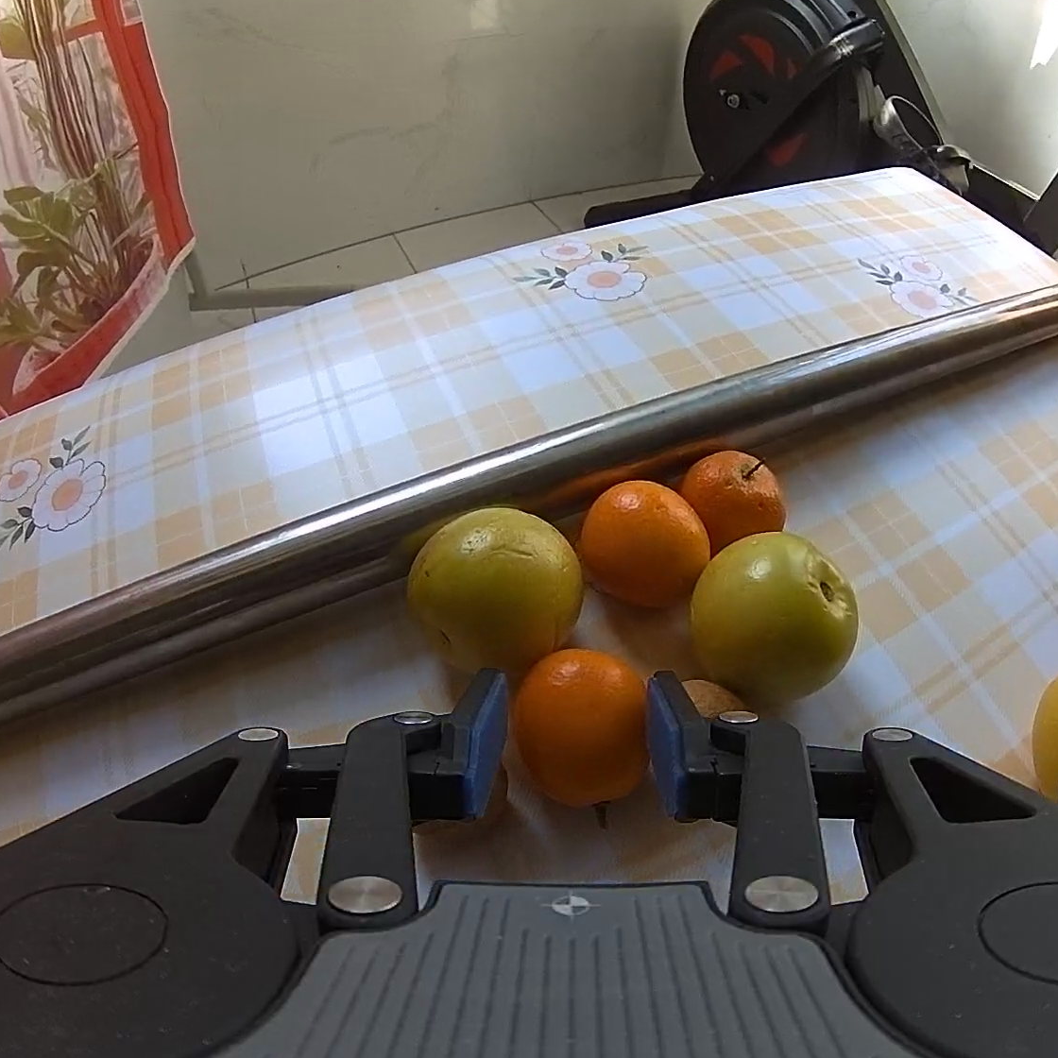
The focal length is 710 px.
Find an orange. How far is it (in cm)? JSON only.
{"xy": [645, 548], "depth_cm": 19.9}
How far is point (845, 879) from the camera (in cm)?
16.0
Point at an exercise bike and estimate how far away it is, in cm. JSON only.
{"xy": [803, 75], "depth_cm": 89.2}
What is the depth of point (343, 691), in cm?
19.8
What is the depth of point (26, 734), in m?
0.18
